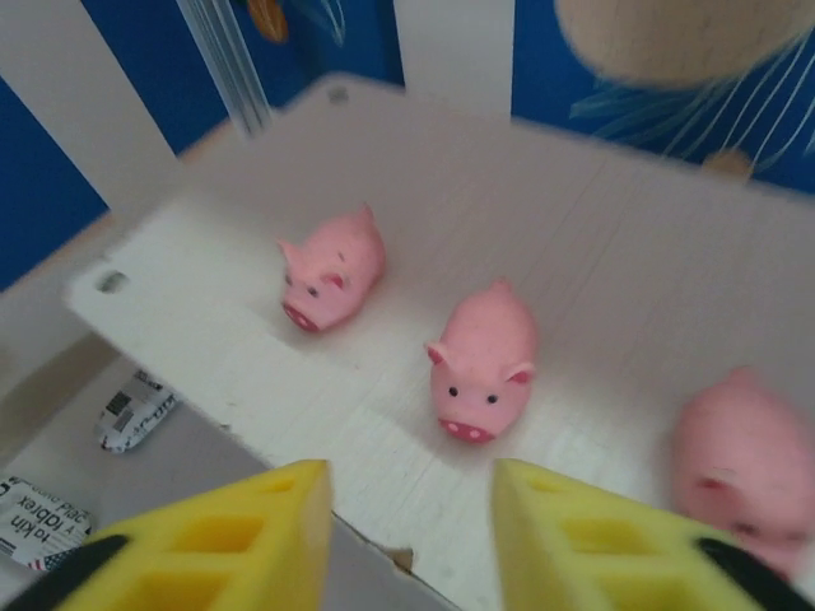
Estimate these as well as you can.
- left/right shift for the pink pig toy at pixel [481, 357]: right by 2 cm
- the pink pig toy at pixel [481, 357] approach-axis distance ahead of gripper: 6 cm
